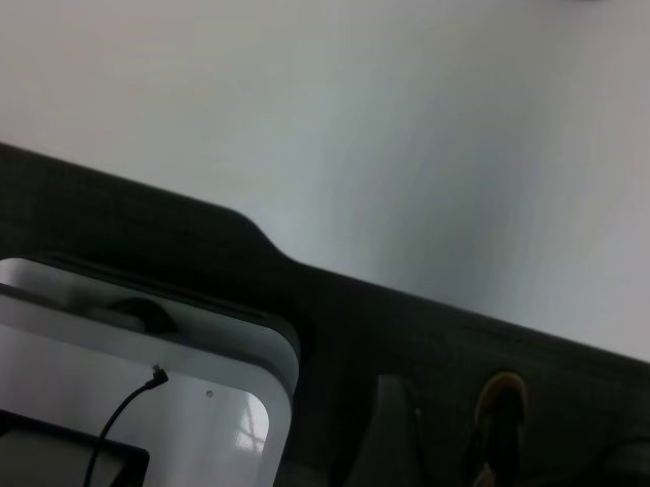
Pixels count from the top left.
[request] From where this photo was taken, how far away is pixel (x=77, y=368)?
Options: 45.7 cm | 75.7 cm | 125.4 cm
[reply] 75.7 cm
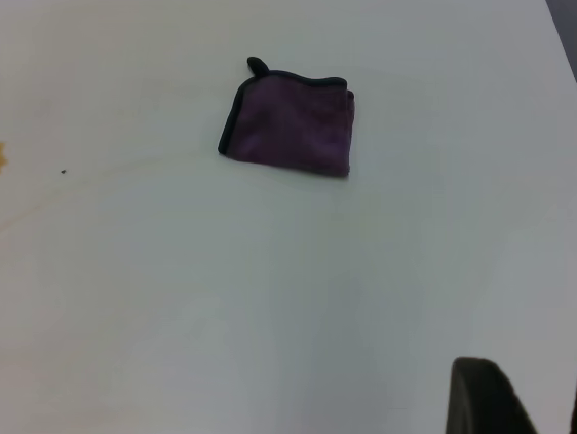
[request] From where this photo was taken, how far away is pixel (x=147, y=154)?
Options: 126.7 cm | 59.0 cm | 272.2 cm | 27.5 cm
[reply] 59.0 cm
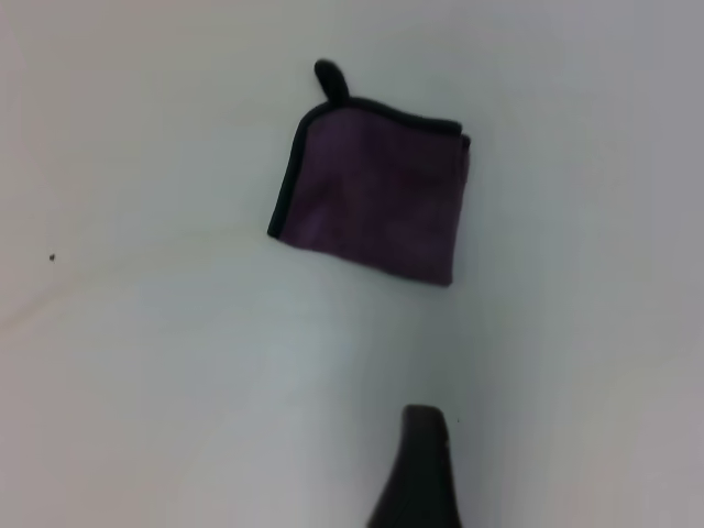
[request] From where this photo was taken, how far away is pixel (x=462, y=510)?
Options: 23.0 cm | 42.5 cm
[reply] 42.5 cm
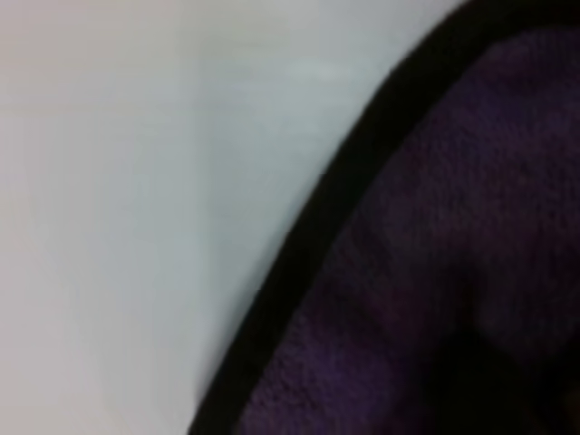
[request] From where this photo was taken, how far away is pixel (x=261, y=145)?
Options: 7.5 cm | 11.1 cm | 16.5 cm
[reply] 11.1 cm
